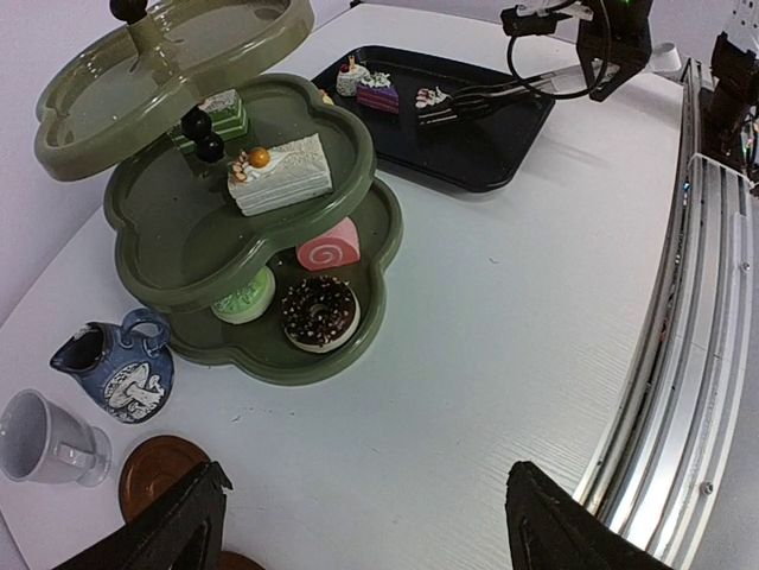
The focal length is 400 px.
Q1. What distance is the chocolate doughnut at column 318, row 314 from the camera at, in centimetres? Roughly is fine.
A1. The camera is 34 cm from the chocolate doughnut at column 318, row 314.

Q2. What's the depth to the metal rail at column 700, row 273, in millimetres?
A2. Roughly 317 mm.

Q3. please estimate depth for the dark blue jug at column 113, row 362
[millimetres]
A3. The camera is 296 mm from the dark blue jug at column 113, row 362.

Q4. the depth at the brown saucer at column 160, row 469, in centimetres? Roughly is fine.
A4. It's roughly 30 cm from the lens.

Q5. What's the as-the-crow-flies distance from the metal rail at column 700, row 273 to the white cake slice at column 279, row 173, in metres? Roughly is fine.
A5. 0.41 m or so.

